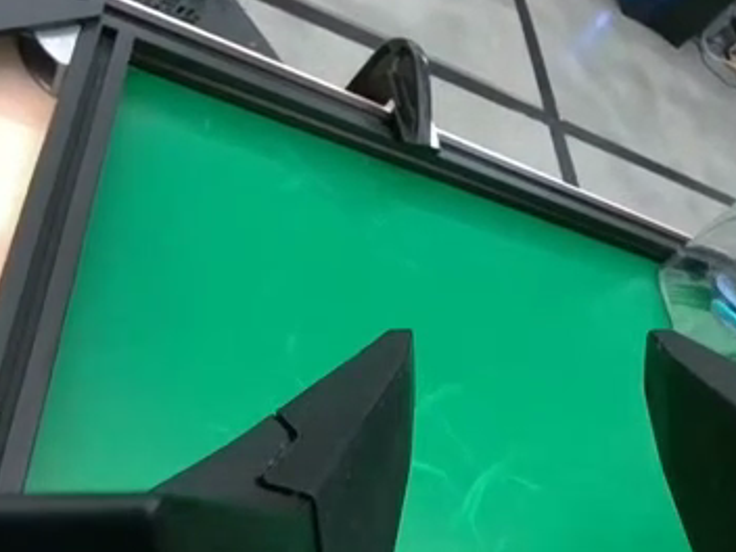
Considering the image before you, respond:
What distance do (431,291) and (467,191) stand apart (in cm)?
8.3

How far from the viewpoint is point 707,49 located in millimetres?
3388

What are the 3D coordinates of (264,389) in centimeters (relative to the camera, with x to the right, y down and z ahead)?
(-3.8, 4.3, 26.9)

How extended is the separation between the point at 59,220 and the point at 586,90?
2447mm

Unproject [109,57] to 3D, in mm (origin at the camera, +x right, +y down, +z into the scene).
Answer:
(-104, -90, 290)

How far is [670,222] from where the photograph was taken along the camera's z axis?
224.3cm

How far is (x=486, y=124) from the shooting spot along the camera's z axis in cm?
195.4

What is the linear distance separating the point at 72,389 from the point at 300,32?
5.379 feet

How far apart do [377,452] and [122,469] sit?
17.2 centimetres

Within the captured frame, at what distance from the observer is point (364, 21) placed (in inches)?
74.87

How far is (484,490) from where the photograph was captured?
296 millimetres

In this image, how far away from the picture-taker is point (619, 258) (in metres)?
0.443

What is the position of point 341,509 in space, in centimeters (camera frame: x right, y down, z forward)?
(-0.2, 2.3, 6.9)

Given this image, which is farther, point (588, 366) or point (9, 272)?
point (588, 366)

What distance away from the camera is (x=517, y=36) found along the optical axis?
233.1cm

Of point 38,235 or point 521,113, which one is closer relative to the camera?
point 38,235

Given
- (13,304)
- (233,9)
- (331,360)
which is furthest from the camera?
(233,9)

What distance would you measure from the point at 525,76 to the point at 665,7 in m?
1.306

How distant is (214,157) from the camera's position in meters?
0.314

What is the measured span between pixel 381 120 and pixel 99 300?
0.586ft

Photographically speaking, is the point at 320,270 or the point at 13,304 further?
the point at 320,270

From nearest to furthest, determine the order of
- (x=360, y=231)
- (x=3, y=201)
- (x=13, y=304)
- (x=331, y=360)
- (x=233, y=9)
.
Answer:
(x=13, y=304), (x=3, y=201), (x=331, y=360), (x=360, y=231), (x=233, y=9)

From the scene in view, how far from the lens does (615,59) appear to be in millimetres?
2700
